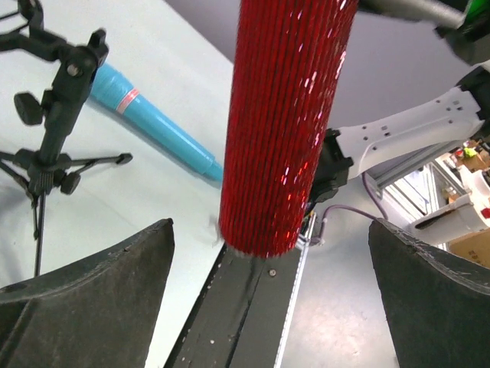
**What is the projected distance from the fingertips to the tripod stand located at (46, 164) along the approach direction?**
Approx. 110 mm.

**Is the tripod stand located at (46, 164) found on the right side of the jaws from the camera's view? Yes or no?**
no

